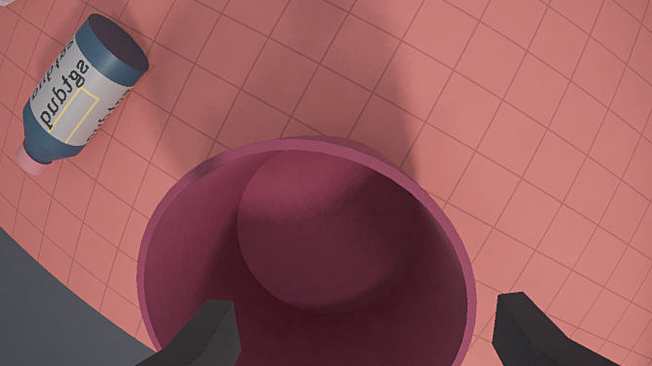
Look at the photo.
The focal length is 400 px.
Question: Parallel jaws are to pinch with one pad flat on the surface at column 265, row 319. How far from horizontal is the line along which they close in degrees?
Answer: 3

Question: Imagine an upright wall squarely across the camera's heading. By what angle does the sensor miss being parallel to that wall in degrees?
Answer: 79

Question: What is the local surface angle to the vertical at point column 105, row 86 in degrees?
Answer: 32

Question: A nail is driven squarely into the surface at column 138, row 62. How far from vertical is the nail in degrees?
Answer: 90

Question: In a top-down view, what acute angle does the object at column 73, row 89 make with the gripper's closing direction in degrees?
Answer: 40

